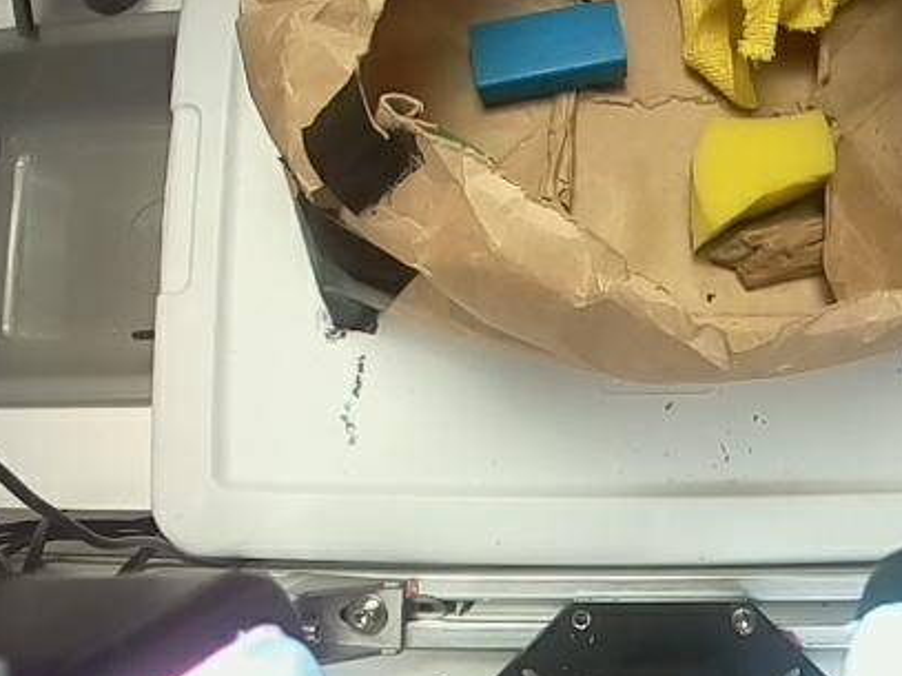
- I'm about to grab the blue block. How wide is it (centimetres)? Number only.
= 3
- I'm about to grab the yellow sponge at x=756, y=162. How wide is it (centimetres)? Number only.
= 4
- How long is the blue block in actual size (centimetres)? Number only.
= 6
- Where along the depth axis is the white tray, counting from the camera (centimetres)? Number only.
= 29
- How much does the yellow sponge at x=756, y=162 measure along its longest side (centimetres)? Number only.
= 6
